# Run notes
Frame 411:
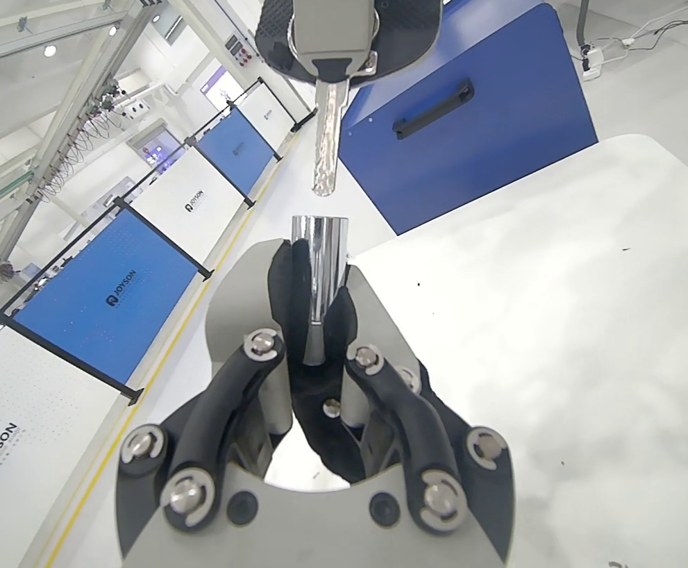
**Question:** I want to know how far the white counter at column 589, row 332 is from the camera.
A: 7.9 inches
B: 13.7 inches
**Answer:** B: 13.7 inches

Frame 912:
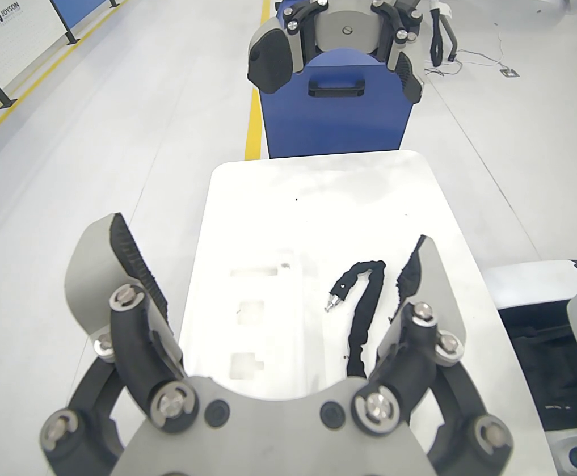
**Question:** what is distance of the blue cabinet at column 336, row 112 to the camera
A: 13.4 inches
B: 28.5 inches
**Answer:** B: 28.5 inches

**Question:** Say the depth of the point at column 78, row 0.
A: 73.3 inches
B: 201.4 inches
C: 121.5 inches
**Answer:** C: 121.5 inches

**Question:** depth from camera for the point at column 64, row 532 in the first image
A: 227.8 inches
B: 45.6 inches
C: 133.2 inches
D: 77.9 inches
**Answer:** D: 77.9 inches

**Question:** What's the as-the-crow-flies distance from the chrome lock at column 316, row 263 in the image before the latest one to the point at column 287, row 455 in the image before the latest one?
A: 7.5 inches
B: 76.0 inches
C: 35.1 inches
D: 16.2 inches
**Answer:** D: 16.2 inches

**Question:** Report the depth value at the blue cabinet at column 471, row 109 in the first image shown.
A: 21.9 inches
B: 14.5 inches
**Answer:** A: 21.9 inches

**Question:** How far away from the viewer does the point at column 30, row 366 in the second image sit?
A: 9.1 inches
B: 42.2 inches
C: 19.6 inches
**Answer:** B: 42.2 inches

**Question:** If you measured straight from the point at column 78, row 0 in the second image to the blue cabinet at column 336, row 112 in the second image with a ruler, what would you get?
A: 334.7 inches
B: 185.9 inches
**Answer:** B: 185.9 inches

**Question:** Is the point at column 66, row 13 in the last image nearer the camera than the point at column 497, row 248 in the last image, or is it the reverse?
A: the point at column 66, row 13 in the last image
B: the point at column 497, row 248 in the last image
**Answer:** B: the point at column 497, row 248 in the last image

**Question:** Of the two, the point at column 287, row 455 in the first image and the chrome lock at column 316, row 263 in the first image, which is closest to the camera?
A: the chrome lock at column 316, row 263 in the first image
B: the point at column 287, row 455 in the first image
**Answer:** A: the chrome lock at column 316, row 263 in the first image

